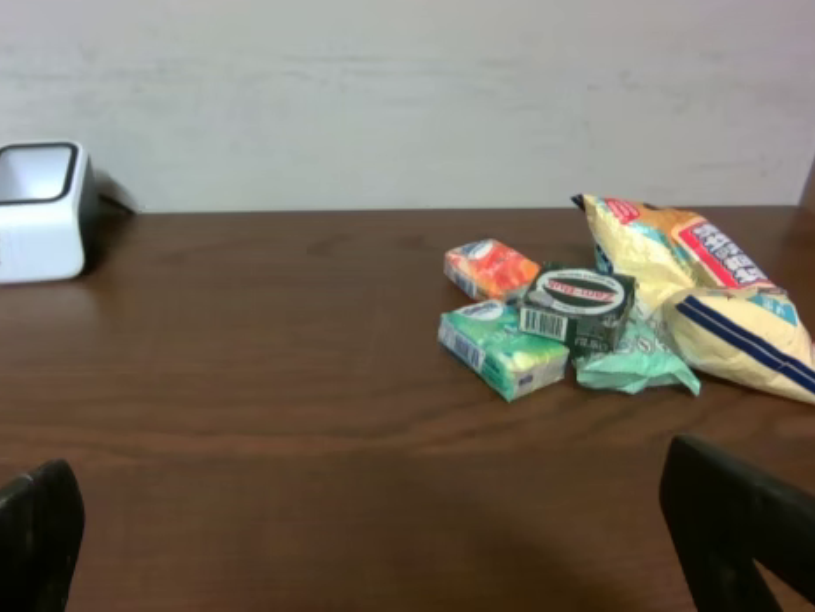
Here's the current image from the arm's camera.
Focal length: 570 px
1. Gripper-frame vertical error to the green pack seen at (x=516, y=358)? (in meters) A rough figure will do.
Down 0.11 m
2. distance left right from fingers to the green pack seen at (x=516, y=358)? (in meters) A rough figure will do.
Right 0.10 m
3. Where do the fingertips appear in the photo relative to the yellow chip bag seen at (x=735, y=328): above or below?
Below
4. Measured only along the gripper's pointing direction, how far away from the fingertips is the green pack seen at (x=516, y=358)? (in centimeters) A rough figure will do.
Roughly 24 cm
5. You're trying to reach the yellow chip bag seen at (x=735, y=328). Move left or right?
Right
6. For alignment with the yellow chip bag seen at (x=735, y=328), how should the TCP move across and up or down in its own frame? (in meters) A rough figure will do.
Right 0.23 m and down 0.09 m
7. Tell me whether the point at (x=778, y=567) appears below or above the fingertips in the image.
Below
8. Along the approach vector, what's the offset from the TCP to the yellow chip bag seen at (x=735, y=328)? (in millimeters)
Roughly 230 mm
